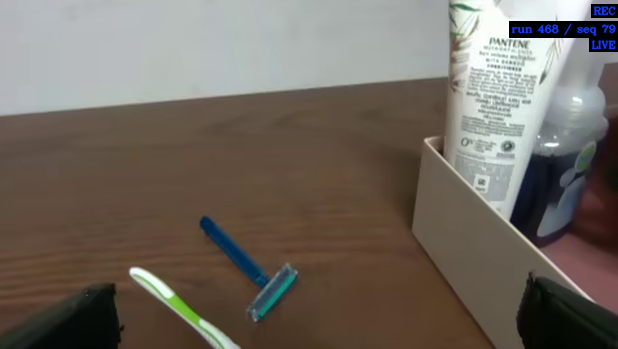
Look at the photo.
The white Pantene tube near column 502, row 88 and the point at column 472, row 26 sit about 41 mm from each other.
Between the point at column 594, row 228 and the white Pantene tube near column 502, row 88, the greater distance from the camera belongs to the point at column 594, row 228.
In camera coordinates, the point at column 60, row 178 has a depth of 441 mm.
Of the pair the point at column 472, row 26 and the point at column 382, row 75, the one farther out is the point at column 382, row 75.
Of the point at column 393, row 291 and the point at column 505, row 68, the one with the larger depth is the point at column 393, row 291.
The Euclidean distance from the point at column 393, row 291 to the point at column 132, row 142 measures 355 mm.
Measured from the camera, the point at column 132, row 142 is 502 mm away.
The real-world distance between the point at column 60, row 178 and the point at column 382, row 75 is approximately 441 mm.
